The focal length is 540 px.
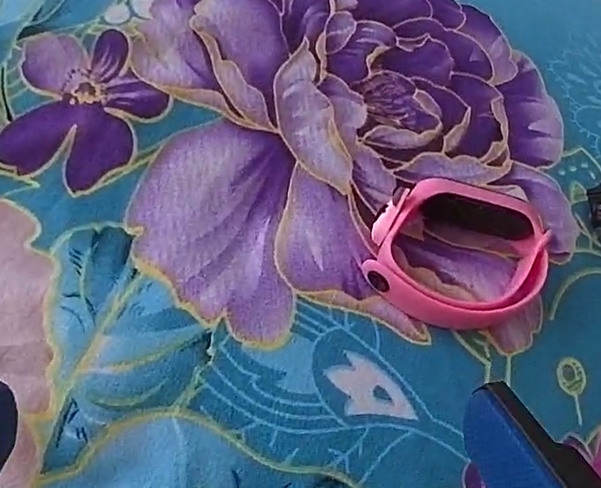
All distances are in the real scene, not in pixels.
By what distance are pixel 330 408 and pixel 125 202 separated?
0.309 ft

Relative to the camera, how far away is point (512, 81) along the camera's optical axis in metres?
0.23

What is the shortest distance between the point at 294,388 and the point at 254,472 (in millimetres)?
27

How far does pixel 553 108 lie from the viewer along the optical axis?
230 millimetres

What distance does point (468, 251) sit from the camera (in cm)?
18.7

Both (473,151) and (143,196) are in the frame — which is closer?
(143,196)

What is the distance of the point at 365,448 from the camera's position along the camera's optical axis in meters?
0.15

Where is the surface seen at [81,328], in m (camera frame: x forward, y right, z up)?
(0.150, -0.065, -0.026)

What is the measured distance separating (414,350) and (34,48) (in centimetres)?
18.2

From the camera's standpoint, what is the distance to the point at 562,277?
0.616ft

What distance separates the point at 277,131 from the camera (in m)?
0.20

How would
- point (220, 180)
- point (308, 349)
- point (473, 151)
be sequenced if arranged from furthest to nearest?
point (473, 151)
point (220, 180)
point (308, 349)

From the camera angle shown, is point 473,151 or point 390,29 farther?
point 390,29

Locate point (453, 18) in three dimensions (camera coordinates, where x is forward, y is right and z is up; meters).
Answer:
(0.249, 0.080, 0.113)

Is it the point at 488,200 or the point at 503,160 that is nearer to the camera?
the point at 488,200

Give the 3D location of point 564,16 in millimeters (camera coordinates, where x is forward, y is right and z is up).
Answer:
(266, 157, 129)

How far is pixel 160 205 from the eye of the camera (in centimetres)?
17.5

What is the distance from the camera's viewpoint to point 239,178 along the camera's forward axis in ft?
0.61

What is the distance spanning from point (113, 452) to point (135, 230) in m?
0.07

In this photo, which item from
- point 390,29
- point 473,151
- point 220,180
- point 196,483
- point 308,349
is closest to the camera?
point 196,483

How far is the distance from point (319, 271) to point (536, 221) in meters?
0.08

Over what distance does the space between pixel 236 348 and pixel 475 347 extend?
78 mm

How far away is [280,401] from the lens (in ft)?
0.49
